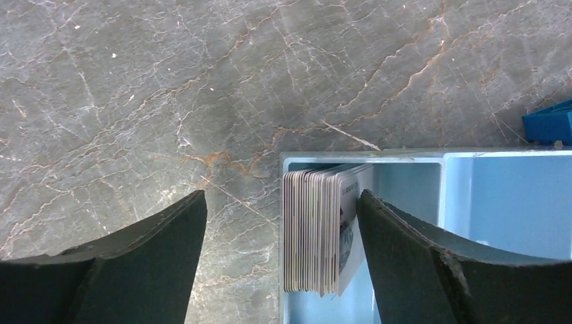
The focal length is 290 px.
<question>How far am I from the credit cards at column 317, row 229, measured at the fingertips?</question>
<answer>0.028 metres, roughly.</answer>
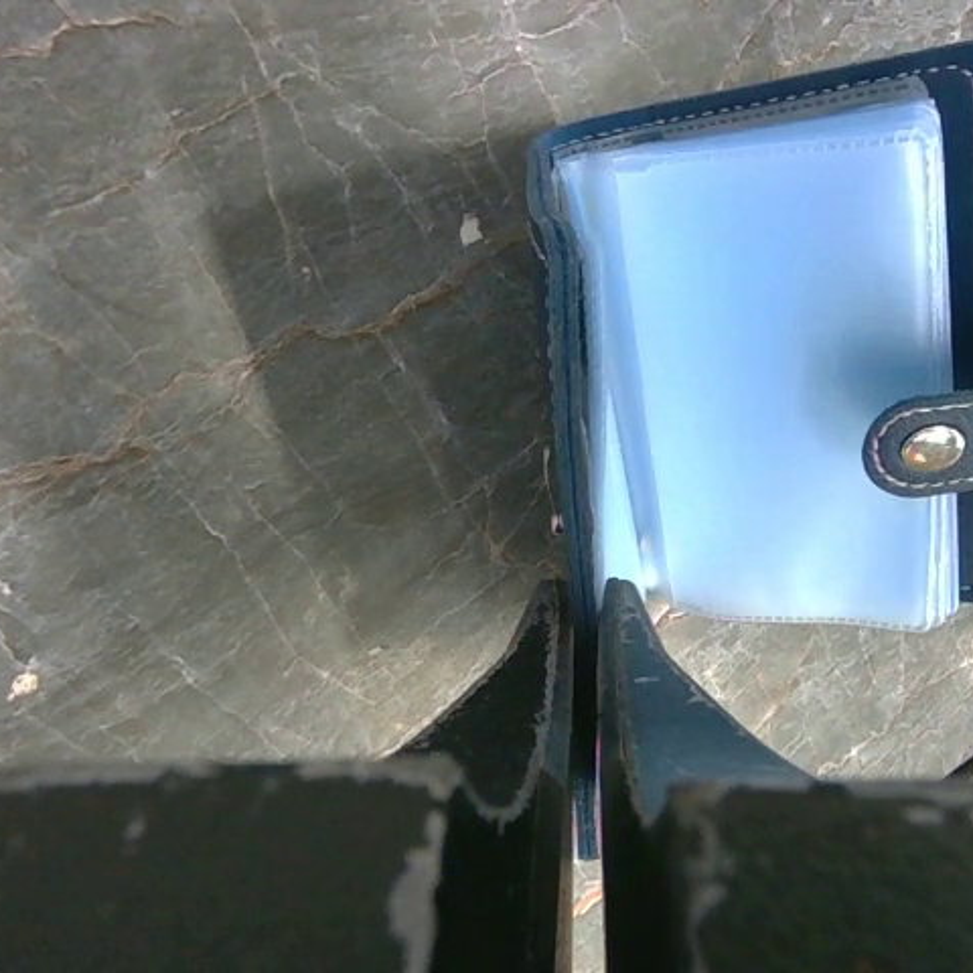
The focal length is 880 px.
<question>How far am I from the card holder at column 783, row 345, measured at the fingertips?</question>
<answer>0.053 metres, roughly.</answer>
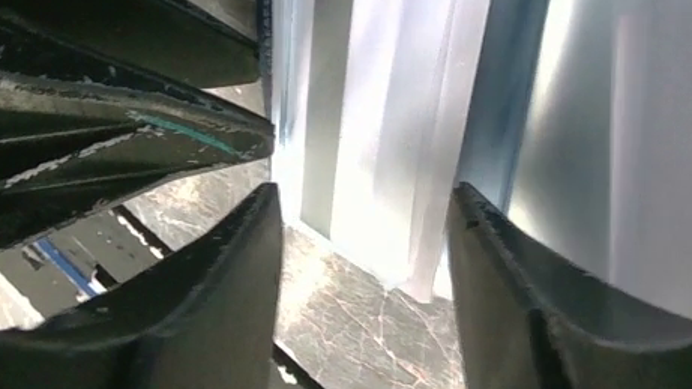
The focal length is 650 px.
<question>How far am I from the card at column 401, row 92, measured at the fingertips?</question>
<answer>0.025 metres, roughly.</answer>
